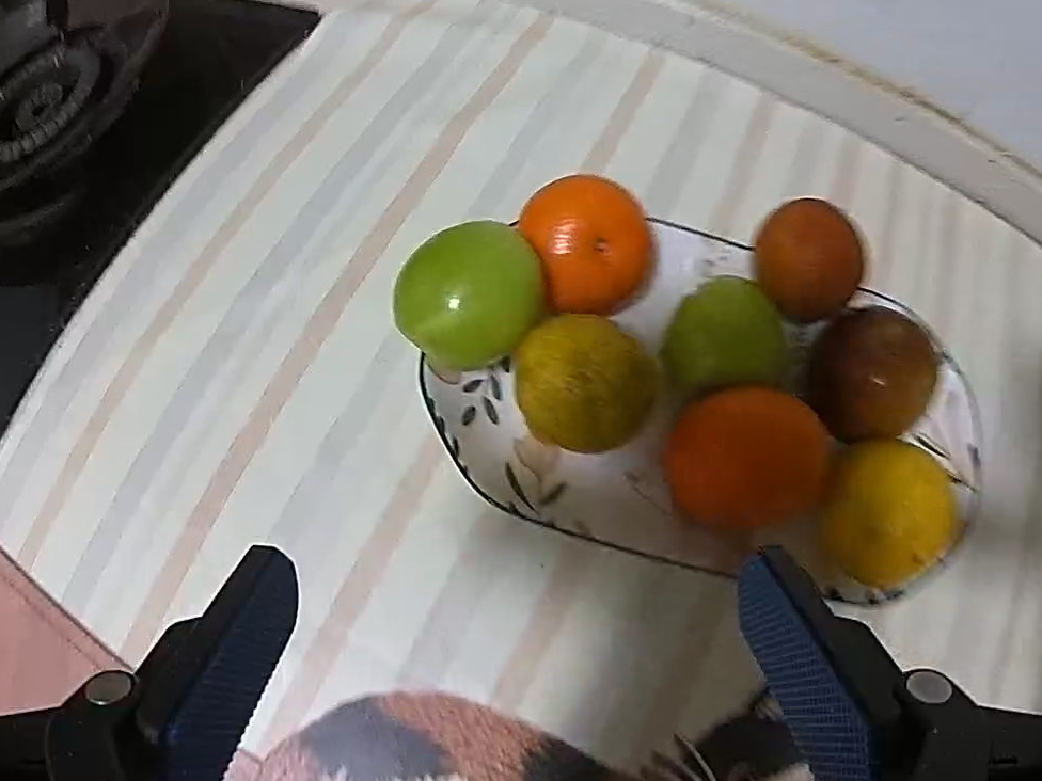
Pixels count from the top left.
> For the green apple at <470, 290>, is its width over 10 centimeters?
nope
> Give me the range from the camera to the patterned oval plate. Tell me briefly.
About 27.4 centimeters from the camera.
> How far away does the green apple at <470, 290> sit from the point where this was shot? Tell me briefly.
Depth: 24.2 centimeters.
